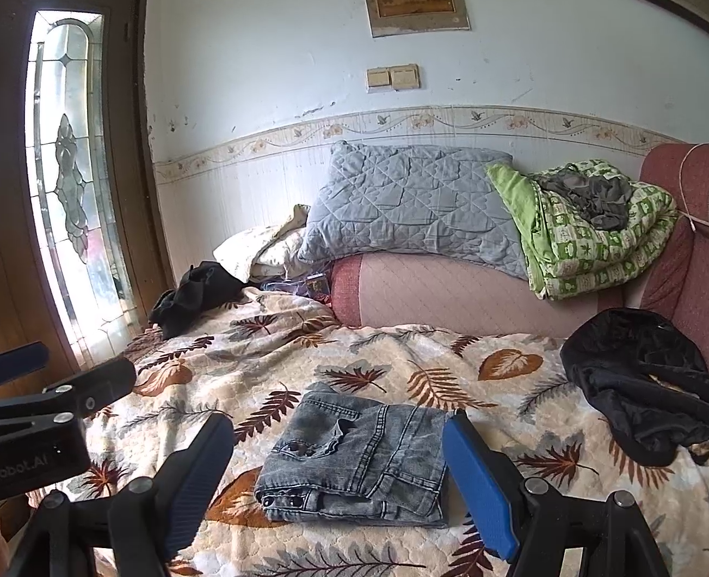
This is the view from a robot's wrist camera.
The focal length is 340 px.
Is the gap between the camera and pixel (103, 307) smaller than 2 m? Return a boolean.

True

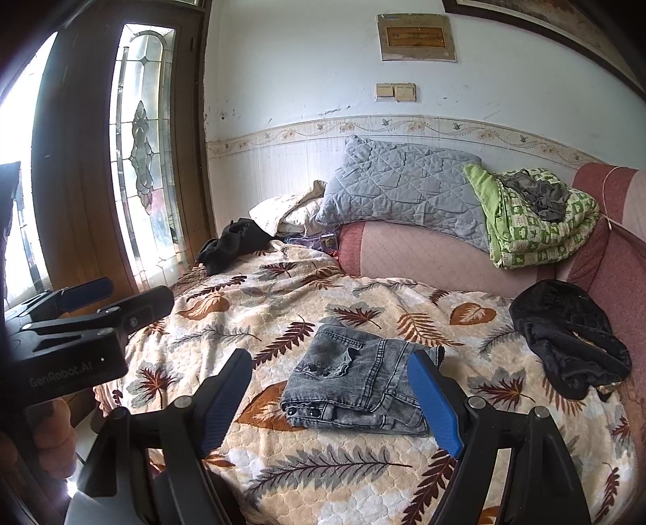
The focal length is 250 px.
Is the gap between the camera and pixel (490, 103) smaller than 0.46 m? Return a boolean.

False

